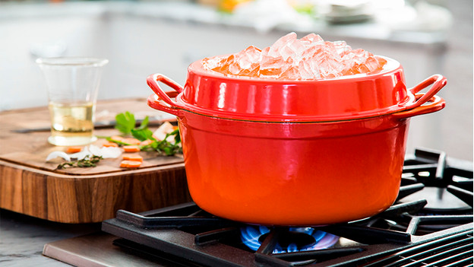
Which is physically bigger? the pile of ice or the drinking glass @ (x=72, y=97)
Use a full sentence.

Looking at the pile of ice and the drinking glass @ (x=72, y=97), the one that is larger in reality is the pile of ice.

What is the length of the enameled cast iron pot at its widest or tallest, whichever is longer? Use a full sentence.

A ruler laid along the enameled cast iron pot would read about 285 millimetres.

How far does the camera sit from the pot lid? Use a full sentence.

From where the picture was taken, the pot lid is about 1061 millimetres away.

